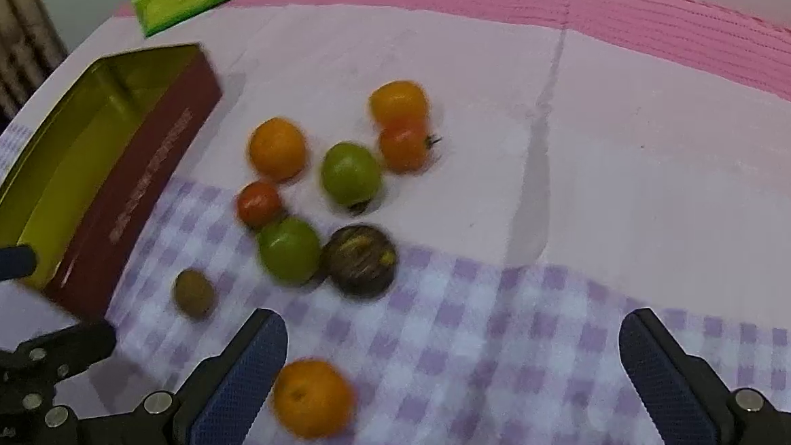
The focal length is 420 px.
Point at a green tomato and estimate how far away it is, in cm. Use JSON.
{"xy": [287, 242], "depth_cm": 19.2}
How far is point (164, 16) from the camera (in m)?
0.396
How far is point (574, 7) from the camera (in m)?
0.392
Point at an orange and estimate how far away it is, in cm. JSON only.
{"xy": [310, 395], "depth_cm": 14.5}
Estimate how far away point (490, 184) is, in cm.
25.4
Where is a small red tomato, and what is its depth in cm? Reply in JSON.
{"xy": [257, 202], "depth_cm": 21.5}
